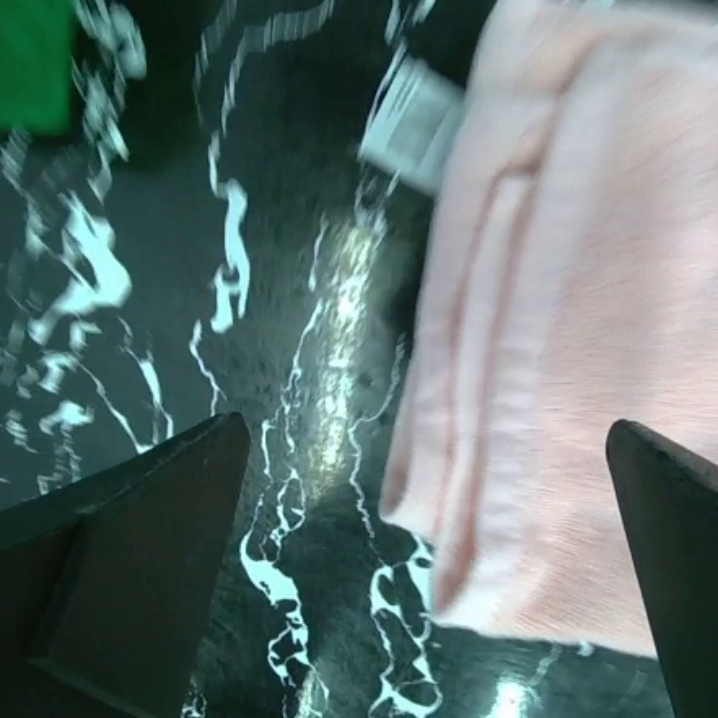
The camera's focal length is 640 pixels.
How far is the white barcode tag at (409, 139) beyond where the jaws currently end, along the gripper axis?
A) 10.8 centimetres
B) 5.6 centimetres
A)

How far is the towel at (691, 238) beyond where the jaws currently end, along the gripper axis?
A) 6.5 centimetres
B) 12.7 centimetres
A)

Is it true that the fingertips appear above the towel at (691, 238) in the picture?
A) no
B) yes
A)

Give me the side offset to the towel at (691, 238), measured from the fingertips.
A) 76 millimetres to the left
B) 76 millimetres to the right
B)

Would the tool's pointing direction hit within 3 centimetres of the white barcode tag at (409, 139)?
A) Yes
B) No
A)

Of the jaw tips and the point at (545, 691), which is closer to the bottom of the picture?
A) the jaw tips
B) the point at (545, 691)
B)

